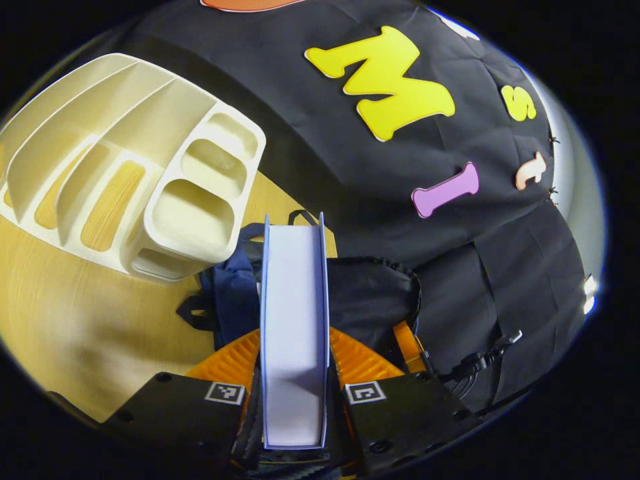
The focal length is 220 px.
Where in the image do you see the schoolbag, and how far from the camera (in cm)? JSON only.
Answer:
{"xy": [361, 300], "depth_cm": 34.0}

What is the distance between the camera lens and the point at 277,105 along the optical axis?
389 millimetres

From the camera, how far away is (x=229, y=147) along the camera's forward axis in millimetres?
231

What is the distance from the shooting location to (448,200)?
0.64 meters

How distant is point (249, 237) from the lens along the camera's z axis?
0.38m

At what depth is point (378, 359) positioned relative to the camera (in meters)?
0.09

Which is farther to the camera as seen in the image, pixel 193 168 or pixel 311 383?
pixel 193 168

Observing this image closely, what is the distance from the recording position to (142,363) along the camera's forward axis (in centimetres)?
14.8

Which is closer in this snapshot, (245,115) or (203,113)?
(203,113)

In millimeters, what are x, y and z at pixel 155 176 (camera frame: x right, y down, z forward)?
(-272, -126, 261)

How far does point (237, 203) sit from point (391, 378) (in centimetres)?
23.5

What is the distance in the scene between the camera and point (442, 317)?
0.96 metres

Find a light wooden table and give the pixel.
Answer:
(61, 320)

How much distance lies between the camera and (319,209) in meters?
0.75

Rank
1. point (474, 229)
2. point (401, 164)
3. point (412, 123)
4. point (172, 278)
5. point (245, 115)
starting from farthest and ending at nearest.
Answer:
point (474, 229) > point (401, 164) > point (412, 123) > point (245, 115) > point (172, 278)

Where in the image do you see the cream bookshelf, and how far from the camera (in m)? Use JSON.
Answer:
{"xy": [134, 173], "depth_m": 0.228}

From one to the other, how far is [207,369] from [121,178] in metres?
0.34

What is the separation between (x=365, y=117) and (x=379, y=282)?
44.7 cm

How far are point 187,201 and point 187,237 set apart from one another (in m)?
0.05

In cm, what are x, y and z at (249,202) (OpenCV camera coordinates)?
(-17.4, -10.8, 49.9)

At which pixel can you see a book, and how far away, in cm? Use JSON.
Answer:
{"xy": [294, 320], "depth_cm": 10.7}
